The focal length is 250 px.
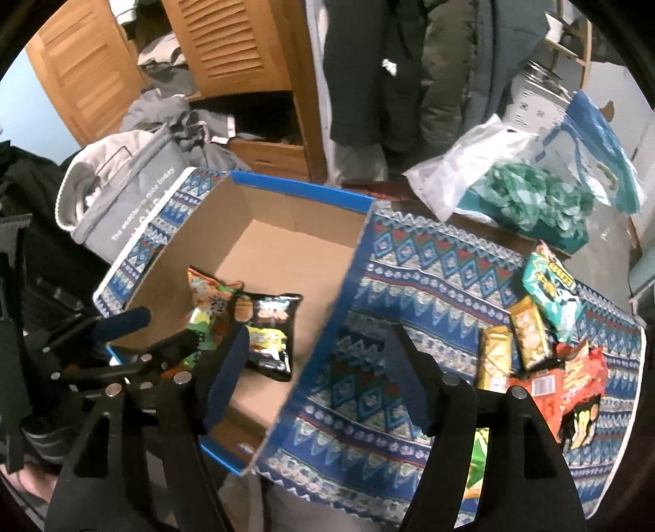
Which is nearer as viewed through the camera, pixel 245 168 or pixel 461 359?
pixel 461 359

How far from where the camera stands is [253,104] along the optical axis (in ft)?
2.84

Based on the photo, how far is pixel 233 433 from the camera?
0.23 metres

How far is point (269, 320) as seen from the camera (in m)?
0.30

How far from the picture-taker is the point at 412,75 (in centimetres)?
36.4

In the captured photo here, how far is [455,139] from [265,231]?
0.41m

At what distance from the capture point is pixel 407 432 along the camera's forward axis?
227 mm

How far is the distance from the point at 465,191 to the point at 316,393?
0.41 meters

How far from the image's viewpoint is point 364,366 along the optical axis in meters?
0.28

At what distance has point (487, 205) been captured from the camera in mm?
374

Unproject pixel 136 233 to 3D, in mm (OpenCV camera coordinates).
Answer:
(-404, -70, 460)

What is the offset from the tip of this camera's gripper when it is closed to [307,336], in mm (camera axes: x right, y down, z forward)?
(-13, 55, 184)

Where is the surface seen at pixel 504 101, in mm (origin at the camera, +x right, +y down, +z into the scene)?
(438, -381, 370)

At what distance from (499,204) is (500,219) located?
0.05 metres

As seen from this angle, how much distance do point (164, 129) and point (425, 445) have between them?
76.1cm

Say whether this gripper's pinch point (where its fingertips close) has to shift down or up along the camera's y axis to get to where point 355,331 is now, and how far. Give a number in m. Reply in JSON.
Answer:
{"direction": "down", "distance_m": 0.047}

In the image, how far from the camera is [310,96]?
24.39 inches

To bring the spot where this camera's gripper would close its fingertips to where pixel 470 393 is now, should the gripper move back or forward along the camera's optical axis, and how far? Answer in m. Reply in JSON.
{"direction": "back", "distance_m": 0.066}

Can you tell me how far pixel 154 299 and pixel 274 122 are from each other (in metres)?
0.85

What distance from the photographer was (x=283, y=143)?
780 millimetres

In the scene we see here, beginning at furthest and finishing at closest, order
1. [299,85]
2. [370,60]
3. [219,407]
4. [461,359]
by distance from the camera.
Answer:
[299,85]
[370,60]
[461,359]
[219,407]

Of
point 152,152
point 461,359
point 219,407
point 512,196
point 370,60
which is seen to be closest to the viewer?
point 219,407

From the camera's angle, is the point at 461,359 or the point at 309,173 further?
the point at 309,173

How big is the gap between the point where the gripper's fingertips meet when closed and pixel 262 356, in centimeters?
18.4

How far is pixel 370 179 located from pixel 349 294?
613mm

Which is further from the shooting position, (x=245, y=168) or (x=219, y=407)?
(x=245, y=168)

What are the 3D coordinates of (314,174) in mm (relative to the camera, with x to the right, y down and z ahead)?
(-9, -313, 836)
